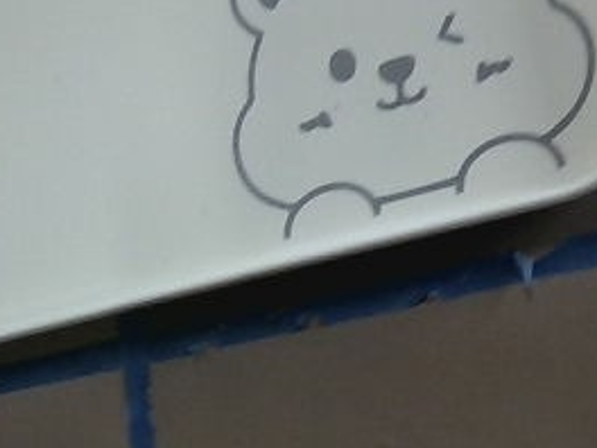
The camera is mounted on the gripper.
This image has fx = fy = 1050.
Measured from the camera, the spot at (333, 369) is 11.9 in away.
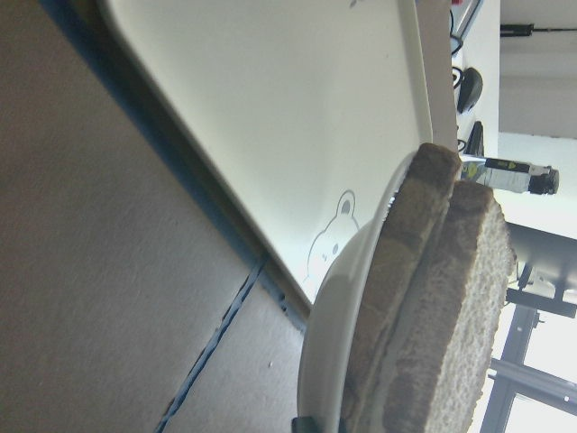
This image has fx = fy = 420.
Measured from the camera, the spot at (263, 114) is 10.2 in away.
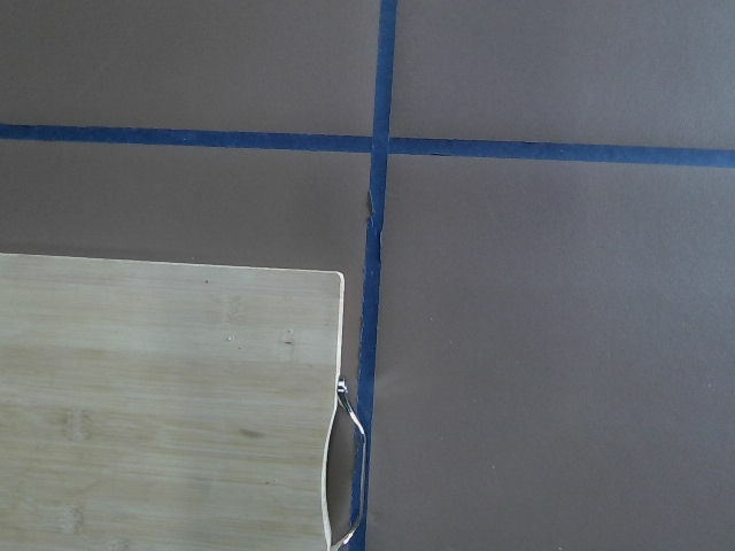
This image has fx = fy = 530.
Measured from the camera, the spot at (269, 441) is 12.6 in away.
